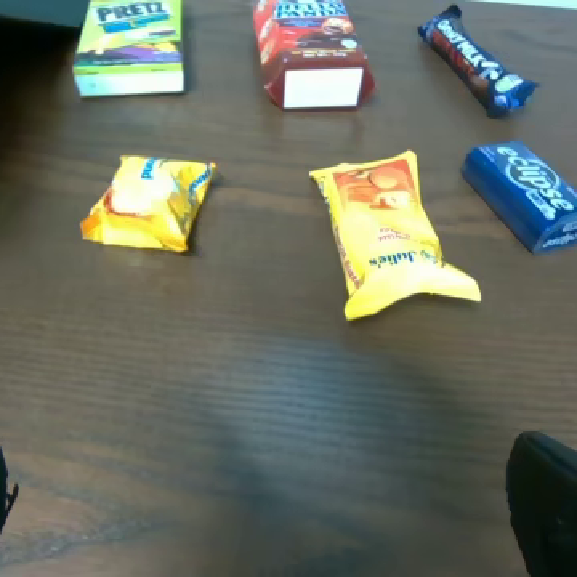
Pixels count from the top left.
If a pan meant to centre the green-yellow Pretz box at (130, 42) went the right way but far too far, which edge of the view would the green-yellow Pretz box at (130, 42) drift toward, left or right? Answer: right
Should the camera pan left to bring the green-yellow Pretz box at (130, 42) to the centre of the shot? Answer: yes
